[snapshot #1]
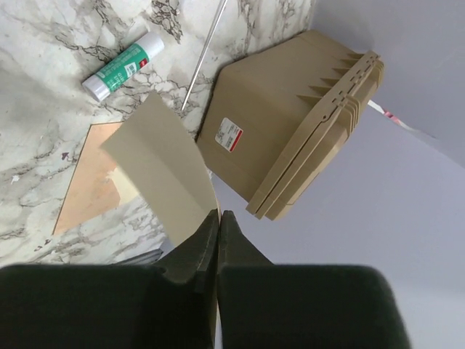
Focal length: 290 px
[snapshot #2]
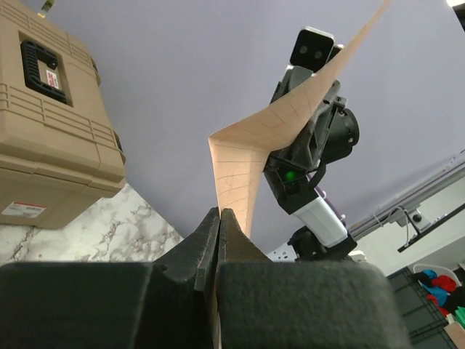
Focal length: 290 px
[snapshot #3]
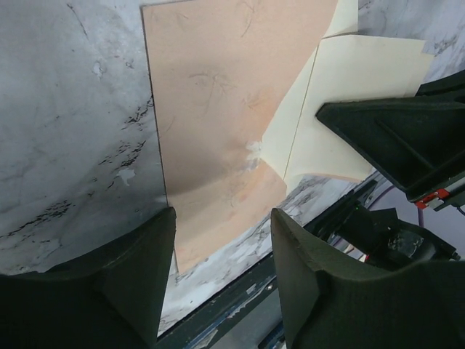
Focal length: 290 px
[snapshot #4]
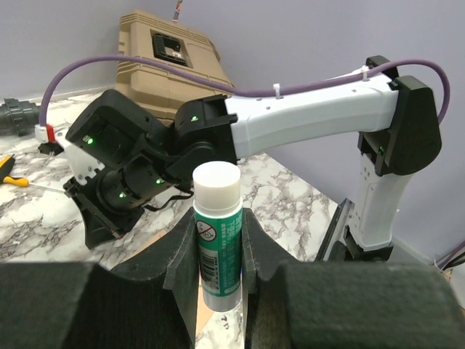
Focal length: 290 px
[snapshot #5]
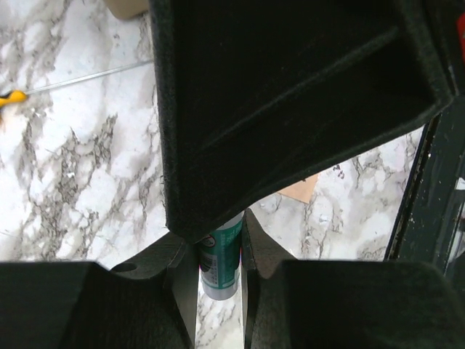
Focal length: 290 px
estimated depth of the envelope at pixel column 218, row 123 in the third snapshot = 138 mm.
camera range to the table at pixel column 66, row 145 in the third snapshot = 92 mm.
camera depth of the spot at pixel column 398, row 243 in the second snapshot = 2760 mm.
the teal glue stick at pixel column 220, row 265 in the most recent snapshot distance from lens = 123 mm.
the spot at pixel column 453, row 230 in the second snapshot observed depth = 2515 mm.
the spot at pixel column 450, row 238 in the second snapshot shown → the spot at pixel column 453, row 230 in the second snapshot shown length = 80 mm.
